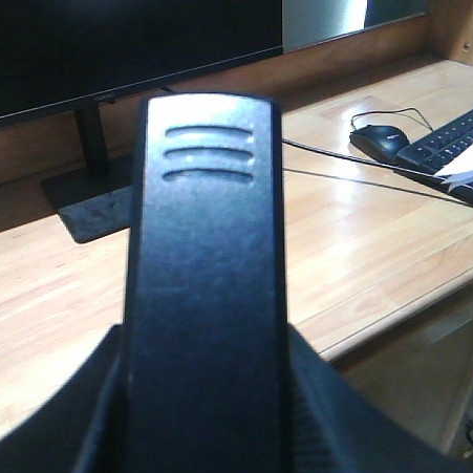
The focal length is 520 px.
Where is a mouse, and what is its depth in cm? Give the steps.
Pixel: (380, 142)
Edge pixels: (368, 155), (388, 125)
Apparent size = sqrt((388 - 368)^2 + (155 - 125)^2) = 36 px
Real size: about 5.6 cm
Distance from the camera = focal length * real size / apparent size = 520 * 5.6 / 36 = 80.9 cm
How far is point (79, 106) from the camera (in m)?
0.613
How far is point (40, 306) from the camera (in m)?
0.562
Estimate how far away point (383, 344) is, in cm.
56.3
